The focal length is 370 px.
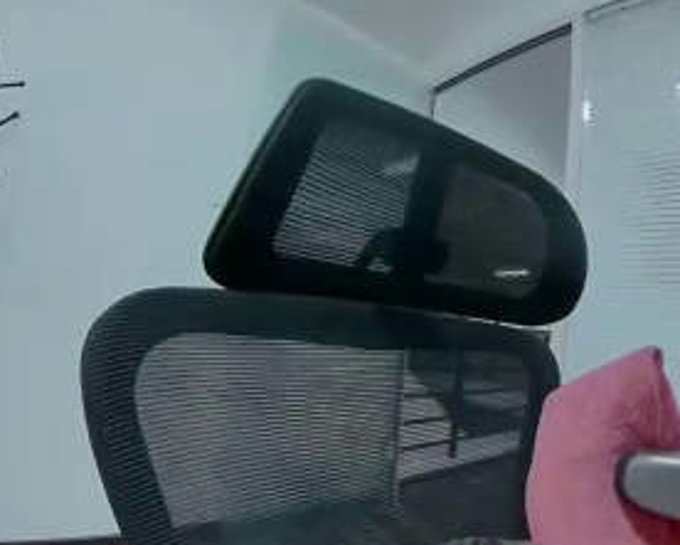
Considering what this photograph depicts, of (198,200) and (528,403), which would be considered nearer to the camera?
(528,403)

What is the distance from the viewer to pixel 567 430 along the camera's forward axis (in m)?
0.139

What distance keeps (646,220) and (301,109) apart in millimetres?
1127

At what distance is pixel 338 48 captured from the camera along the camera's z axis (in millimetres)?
1835

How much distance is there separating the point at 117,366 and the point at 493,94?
6.218 feet

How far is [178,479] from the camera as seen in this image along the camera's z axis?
0.926ft

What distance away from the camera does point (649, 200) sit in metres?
0.891

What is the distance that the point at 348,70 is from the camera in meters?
1.847

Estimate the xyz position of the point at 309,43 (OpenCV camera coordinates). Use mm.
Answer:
(-195, -1095, 1770)

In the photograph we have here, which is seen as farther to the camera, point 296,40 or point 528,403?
point 296,40

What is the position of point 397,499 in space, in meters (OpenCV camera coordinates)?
(0.050, 0.238, 0.345)

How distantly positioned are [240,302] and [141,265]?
1.257m

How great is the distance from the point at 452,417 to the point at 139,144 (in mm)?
1532

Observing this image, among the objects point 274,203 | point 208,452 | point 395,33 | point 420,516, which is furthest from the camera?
point 395,33

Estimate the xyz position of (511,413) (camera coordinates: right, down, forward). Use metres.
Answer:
(0.216, 0.181, 0.420)

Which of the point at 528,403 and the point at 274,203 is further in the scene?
the point at 528,403

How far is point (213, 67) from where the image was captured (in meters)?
1.576

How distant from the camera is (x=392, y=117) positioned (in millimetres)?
317

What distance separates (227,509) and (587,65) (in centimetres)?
169.0

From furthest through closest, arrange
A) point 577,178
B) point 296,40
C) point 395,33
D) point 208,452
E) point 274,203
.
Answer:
point 395,33, point 296,40, point 577,178, point 208,452, point 274,203

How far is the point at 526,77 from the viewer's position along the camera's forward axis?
4.947ft

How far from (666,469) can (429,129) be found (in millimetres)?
324

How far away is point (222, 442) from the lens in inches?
12.09
